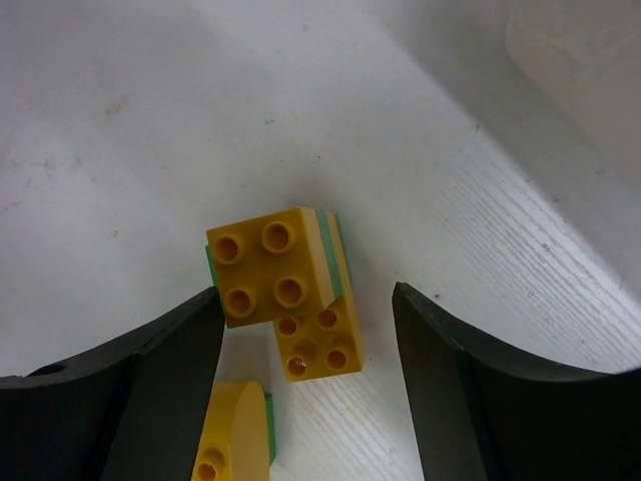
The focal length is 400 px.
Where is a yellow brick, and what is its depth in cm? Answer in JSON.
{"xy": [272, 273], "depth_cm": 11.6}
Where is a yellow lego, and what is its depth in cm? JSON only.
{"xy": [234, 443], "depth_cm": 14.8}
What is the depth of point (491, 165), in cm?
16.6
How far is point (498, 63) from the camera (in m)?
0.164
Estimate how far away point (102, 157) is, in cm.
20.3
